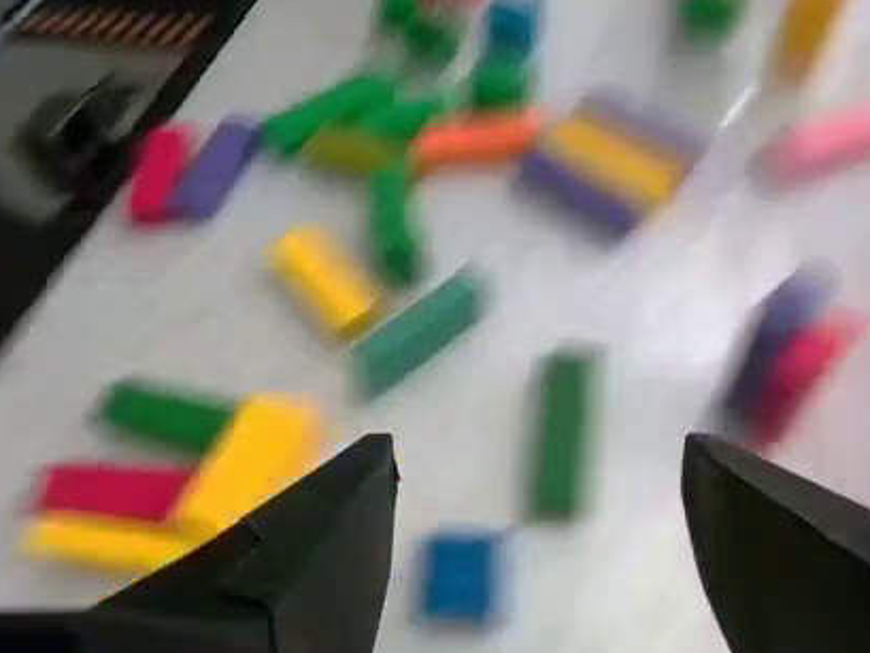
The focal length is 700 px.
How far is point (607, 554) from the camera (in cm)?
26.9
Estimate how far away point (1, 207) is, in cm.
42.4
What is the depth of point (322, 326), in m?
0.344
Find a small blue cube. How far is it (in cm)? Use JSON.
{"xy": [460, 551], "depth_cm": 26.9}
